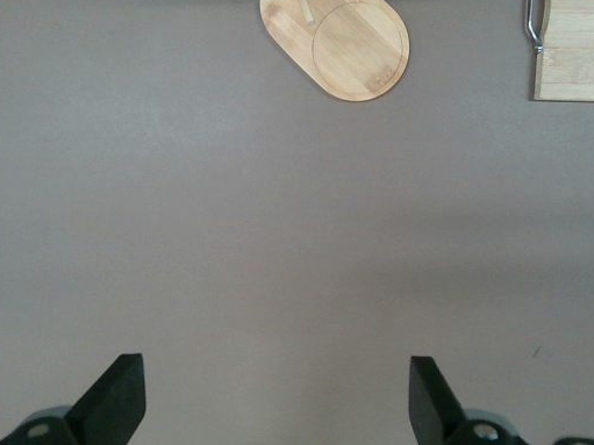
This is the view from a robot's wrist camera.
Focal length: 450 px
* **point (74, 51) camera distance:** 615 millimetres
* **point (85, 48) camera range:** 613 millimetres
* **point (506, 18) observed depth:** 586 millimetres
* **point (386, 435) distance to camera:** 678 millimetres
